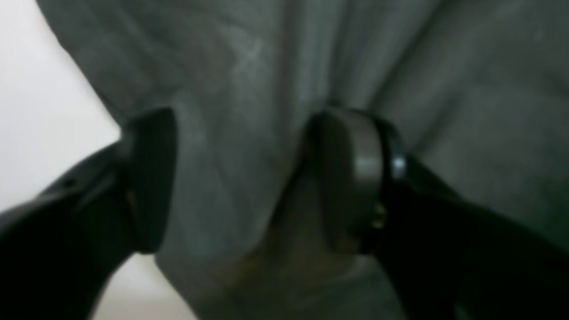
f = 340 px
viewer distance to the spot at pixel (9, 47) (metres) = 0.15
the spot at pixel (15, 160) distance from viewpoint (metres) = 0.17
distance the spot at pixel (24, 172) to the spot at pixel (108, 316) (metres) = 0.09
